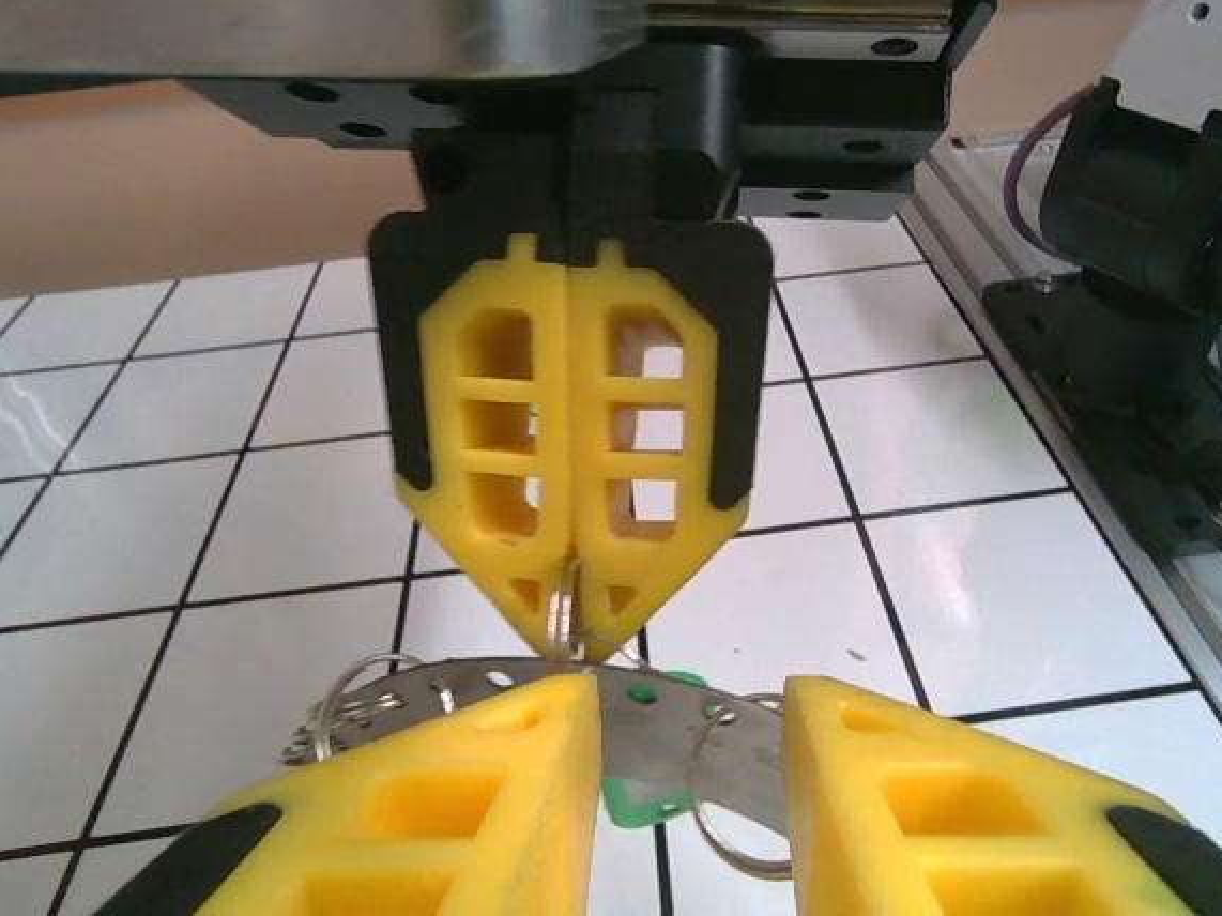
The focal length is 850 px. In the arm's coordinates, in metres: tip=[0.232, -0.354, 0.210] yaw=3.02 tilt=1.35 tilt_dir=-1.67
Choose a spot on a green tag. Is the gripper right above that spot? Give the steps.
Green tag: pixel (636, 807)
Going straight down, the gripper lands at: (691, 715)
Gap right in the image: about -0.012 m
Gap up in the image: about 0.011 m (as if seen from straight overhead; perspective puts the point's pixel below the landing spot)
Image right, in the arm's axes = (cos(yaw), sin(yaw)) = (cos(3.02), sin(3.02)) = (-0.993, 0.121)
Image up, in the arm's axes = (-sin(yaw), cos(yaw)) = (-0.121, -0.993)
Move = gap right * image right + gap up * image up = -0.012 * (-0.993, 0.121) + 0.011 * (-0.121, -0.993) = (0.011, -0.012) m
Goal = tip + move = (0.232, -0.354) + (0.011, -0.012) = (0.243, -0.366) m
Distance to move = sqrt(0.011^2 + (-0.012)^2) = 0.016 m
Lined up (within 0.02 m)? 0.016 < 0.02, so yes
